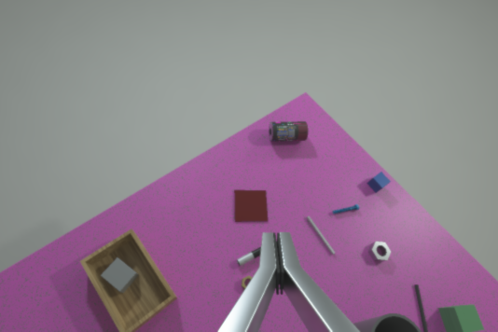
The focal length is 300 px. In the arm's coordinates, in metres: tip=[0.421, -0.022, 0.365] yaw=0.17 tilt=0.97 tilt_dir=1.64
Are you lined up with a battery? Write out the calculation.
Battery: at (249, 256)
Where the gripper would land, going straight down: (229, 293)
Error right in the image ≈ 0.026 m
Error up in the image ≈ 0.045 m
Image right, in the arm's axes = (cos(yaw), sin(yaw)) = (cos(0.17), sin(0.17)) = (0.986, 0.169)
Image up, in the arm's axes = (-sin(yaw), cos(yaw)) = (-0.169, 0.986)
Move = error right * image right + error up * image up = 0.026 * (0.986, 0.169) + 0.045 * (-0.169, 0.986) = (0.018, 0.049) m
Target = tip + move = (0.421, -0.022) + (0.018, 0.049) = (0.439, 0.027) m
Distance to move = sqrt(0.018^2 + 0.049^2) = 0.052 m
Lined up (within 0.02 m)? 0.052 >= 0.02, so no
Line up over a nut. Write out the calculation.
Nut: at (383, 249)
Where the gripper would land, going straight down: (229, 293)
Error right in the image ≈ 0.229 m
Error up in the image ≈ 0.058 m
Image right, in the arm's axes = (cos(yaw), sin(yaw)) = (cos(0.17), sin(0.17)) = (0.986, 0.169)
Image up, in the arm's axes = (-sin(yaw), cos(yaw)) = (-0.169, 0.986)
Move = error right * image right + error up * image up = 0.229 * (0.986, 0.169) + 0.058 * (-0.169, 0.986) = (0.216, 0.096) m
Target = tip + move = (0.421, -0.022) + (0.216, 0.096) = (0.637, 0.074) m
Distance to move = sqrt(0.216^2 + 0.096^2) = 0.236 m
Lined up before moving (within 0.02 m)? 0.236 >= 0.02, so no
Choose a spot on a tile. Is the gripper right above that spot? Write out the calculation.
Tile: at (250, 206)
Where the gripper would land, going straight down: (229, 293)
Error right in the image ≈ 0.029 m
Error up in the image ≈ 0.121 m
Image right, in the arm's axes = (cos(yaw), sin(yaw)) = (cos(0.17), sin(0.17)) = (0.986, 0.169)
Image up, in the arm's axes = (-sin(yaw), cos(yaw)) = (-0.169, 0.986)
Move = error right * image right + error up * image up = 0.029 * (0.986, 0.169) + 0.121 * (-0.169, 0.986) = (0.008, 0.124) m
Target = tip + move = (0.421, -0.022) + (0.008, 0.124) = (0.429, 0.102) m
Distance to move = sqrt(0.008^2 + 0.124^2) = 0.124 m
Lined up (within 0.02 m)? 0.124 >= 0.02, so no
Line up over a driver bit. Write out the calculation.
Driver bit: at (320, 235)
Where the gripper would land, going straight down: (229, 293)
Error right in the image ≈ 0.133 m
Error up in the image ≈ 0.079 m
Image right, in the arm's axes = (cos(yaw), sin(yaw)) = (cos(0.17), sin(0.17)) = (0.986, 0.169)
Image up, in the arm's axes = (-sin(yaw), cos(yaw)) = (-0.169, 0.986)
Move = error right * image right + error up * image up = 0.133 * (0.986, 0.169) + 0.079 * (-0.169, 0.986) = (0.118, 0.100) m
Target = tip + move = (0.421, -0.022) + (0.118, 0.100) = (0.539, 0.078) m
Distance to move = sqrt(0.118^2 + 0.100^2) = 0.155 m
Lined up before moving (within 0.02 m)? 0.155 >= 0.02, so no
